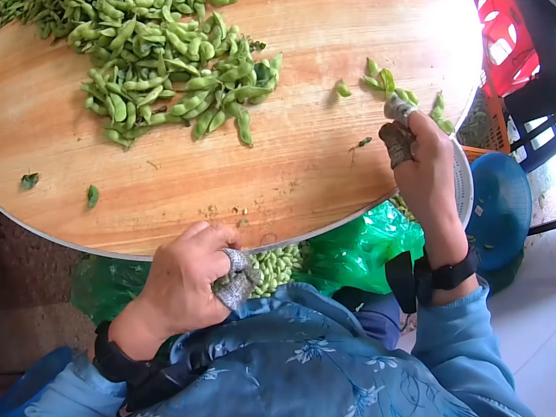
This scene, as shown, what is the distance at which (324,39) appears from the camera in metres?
0.37

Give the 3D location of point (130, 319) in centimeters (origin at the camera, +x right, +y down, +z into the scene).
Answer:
(-12.6, 10.3, 24.5)

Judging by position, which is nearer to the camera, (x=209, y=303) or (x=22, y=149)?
(x=209, y=303)

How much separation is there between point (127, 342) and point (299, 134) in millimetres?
277

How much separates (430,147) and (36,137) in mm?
474

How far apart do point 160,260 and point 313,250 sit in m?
0.34

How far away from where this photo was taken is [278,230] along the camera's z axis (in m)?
0.32

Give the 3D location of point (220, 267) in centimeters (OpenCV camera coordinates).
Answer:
(-4.7, 4.9, 25.5)

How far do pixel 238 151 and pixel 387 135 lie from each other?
160 millimetres

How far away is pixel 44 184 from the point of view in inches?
12.25

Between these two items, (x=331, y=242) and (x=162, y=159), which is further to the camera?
(x=331, y=242)

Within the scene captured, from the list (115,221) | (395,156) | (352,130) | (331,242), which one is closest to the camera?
(395,156)

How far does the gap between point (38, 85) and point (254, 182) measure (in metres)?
0.36

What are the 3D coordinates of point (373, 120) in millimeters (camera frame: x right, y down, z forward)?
(119, -100, 355)

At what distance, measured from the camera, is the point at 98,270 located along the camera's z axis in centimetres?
49.3

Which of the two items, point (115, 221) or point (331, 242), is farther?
point (331, 242)

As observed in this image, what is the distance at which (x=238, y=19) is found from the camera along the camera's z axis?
1.212ft

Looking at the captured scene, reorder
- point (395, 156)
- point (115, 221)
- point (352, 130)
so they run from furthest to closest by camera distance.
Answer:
point (352, 130) > point (115, 221) > point (395, 156)

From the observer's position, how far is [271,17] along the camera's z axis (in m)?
0.37

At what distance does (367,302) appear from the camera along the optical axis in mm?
507

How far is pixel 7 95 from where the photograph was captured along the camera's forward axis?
335mm

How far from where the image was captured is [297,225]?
1.074 feet

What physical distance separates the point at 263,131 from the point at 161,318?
22.3 centimetres
